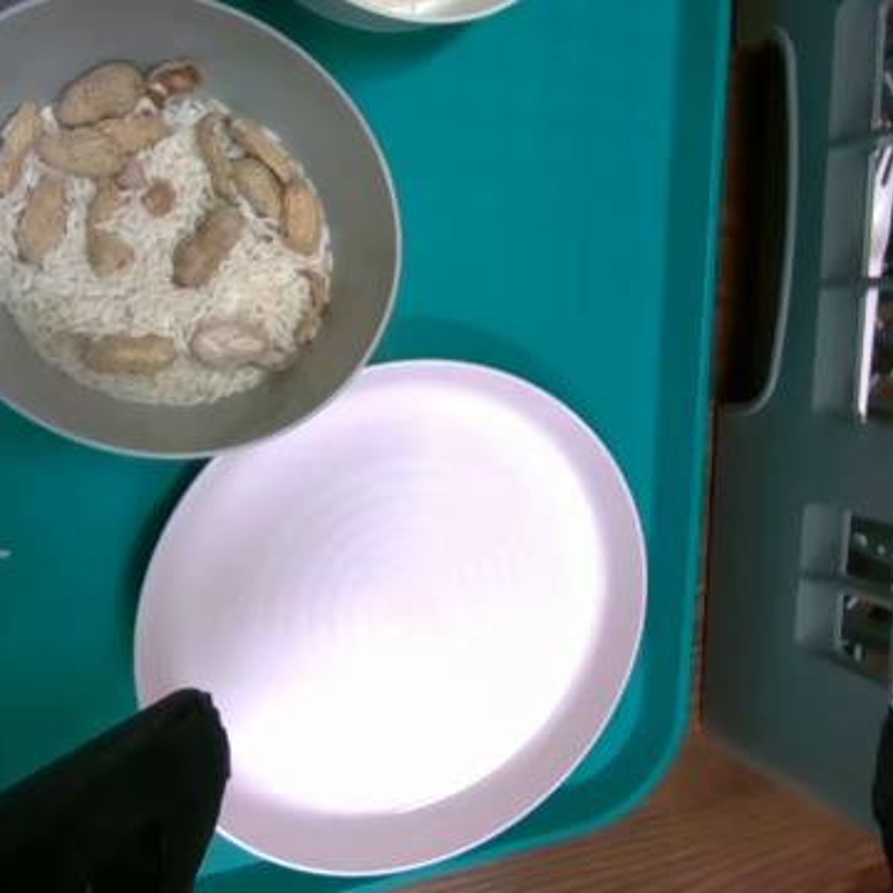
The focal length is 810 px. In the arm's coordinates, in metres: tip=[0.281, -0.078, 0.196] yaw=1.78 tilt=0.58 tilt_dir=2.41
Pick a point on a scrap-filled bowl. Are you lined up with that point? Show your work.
Scrap-filled bowl: pixel (50, 38)
Going straight down, the gripper lands at: (273, 482)
Gap right in the picture ≈ -0.054 m
Gap up in the picture ≈ 0.122 m
Picture right, in the arm's axes = (cos(yaw), sin(yaw)) = (cos(1.78), sin(1.78)) = (-0.208, 0.978)
Picture up, in the arm's axes = (-sin(yaw), cos(yaw)) = (-0.978, -0.208)
Move = gap right * picture right + gap up * picture up = -0.054 * (-0.208, 0.978) + 0.122 * (-0.978, -0.208) = (-0.108, -0.078) m
Target = tip + move = (0.281, -0.078) + (-0.108, -0.078) = (0.173, -0.156) m
Length of the move = sqrt((-0.108)^2 + (-0.078)^2) = 0.133 m
Lined up (within 0.02 m)? 0.133 >= 0.02, so no
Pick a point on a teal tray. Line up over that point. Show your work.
Teal tray: pixel (542, 110)
Going straight down, the gripper lands at: (273, 482)
Gap right in the picture ≈ 0.102 m
Gap up in the picture ≈ 0.135 m
Picture right, in the arm's axes = (cos(yaw), sin(yaw)) = (cos(1.78), sin(1.78)) = (-0.208, 0.978)
Picture up, in the arm's axes = (-sin(yaw), cos(yaw)) = (-0.978, -0.208)
Move = gap right * picture right + gap up * picture up = 0.102 * (-0.208, 0.978) + 0.135 * (-0.978, -0.208) = (-0.153, 0.072) m
Target = tip + move = (0.281, -0.078) + (-0.153, 0.072) = (0.128, -0.006) m
Length of the move = sqrt((-0.153)^2 + 0.072^2) = 0.169 m
Lined up before moving (within 0.02 m)? 0.169 >= 0.02, so no
